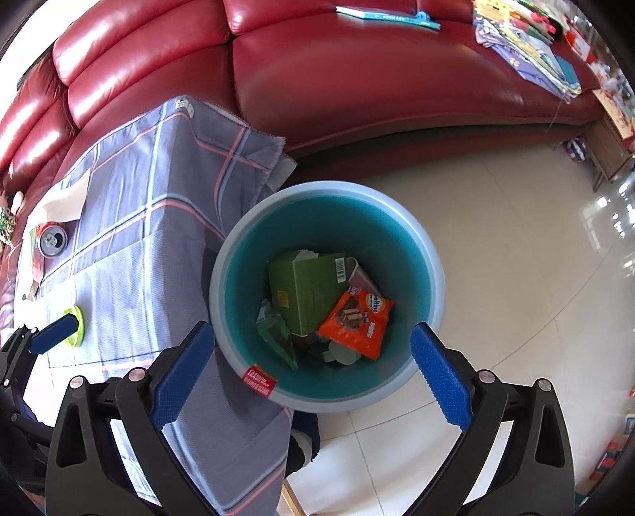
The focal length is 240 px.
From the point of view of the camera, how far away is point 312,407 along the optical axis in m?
0.188

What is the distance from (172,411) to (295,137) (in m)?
0.409

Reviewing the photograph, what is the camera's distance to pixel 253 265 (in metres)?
0.301

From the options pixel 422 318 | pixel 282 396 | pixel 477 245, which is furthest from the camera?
pixel 477 245

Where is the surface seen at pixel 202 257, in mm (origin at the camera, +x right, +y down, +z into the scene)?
(-117, -1, 248)

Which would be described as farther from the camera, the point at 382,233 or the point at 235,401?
the point at 382,233

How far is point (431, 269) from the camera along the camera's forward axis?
215 millimetres

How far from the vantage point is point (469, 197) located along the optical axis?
689mm

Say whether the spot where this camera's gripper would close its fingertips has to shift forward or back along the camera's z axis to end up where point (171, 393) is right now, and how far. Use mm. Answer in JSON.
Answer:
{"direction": "back", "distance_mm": 64}

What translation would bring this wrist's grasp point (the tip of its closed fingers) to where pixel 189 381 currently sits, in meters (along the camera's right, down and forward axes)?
(-0.049, 0.012, -0.049)

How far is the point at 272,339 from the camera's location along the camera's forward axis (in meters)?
0.279

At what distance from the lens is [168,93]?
41.8cm

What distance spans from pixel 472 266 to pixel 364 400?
2.071ft

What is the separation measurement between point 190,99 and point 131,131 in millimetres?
113

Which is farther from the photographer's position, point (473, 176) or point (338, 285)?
point (473, 176)

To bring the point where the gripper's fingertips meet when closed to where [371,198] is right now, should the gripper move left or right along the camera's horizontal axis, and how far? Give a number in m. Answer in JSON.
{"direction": "right", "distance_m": 0.064}

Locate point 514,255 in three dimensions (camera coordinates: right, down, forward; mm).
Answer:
(693, -8, 609)

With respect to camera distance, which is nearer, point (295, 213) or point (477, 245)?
point (295, 213)

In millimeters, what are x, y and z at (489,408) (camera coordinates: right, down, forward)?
(52, 44, 46)

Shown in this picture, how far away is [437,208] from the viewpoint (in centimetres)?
69.0

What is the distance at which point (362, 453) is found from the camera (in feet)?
1.638

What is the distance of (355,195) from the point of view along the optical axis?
0.251 metres

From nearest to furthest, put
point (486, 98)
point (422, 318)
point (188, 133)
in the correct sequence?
1. point (422, 318)
2. point (188, 133)
3. point (486, 98)

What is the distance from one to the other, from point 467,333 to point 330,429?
46.2 cm

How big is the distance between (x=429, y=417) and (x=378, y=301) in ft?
1.567

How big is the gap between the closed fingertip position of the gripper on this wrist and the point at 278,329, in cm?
18.2

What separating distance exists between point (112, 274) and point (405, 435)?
73.3 centimetres
